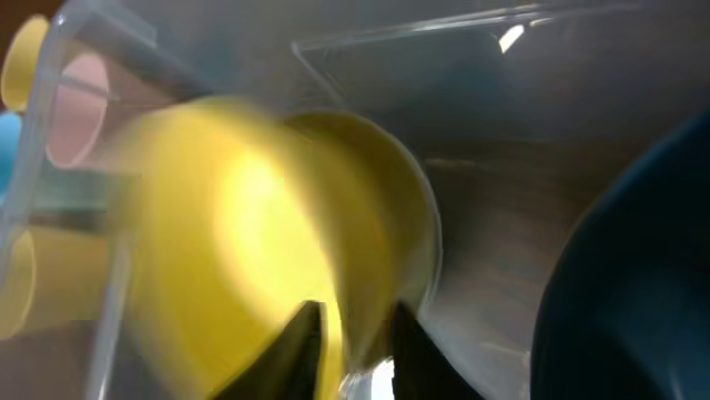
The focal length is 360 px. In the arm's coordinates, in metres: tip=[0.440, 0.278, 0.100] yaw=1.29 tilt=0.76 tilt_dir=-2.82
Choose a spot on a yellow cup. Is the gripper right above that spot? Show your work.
Yellow cup: pixel (23, 53)
Spot straight below the gripper: (449, 297)
Gap right in the picture ≈ -0.300 m
Gap up in the picture ≈ 0.175 m
Picture right, in the arm's axes = (cos(yaw), sin(yaw)) = (cos(1.29), sin(1.29)) = (0.277, 0.961)
Picture up, in the arm's axes = (-sin(yaw), cos(yaw)) = (-0.961, 0.277)
Move = gap right * picture right + gap up * picture up = -0.300 * (0.277, 0.961) + 0.175 * (-0.961, 0.277) = (-0.251, -0.240) m
Goal = tip + move = (0.440, 0.278) + (-0.251, -0.240) = (0.189, 0.038) m
Distance to move = sqrt((-0.251)^2 + (-0.240)^2) = 0.347 m
Lined up (within 0.02 m)? 0.347 >= 0.02, so no
